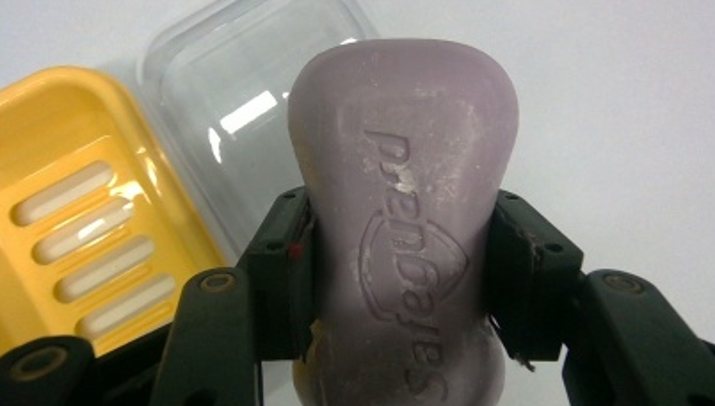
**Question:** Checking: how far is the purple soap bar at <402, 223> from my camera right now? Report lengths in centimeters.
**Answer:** 8.0

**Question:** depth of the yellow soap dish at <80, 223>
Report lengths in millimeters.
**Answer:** 155

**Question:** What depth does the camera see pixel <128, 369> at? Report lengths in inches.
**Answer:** 2.6

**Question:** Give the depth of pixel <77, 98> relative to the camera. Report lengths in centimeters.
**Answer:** 14.0

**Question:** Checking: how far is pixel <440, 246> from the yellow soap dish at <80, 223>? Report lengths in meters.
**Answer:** 0.149

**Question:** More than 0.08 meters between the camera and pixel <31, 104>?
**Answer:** yes

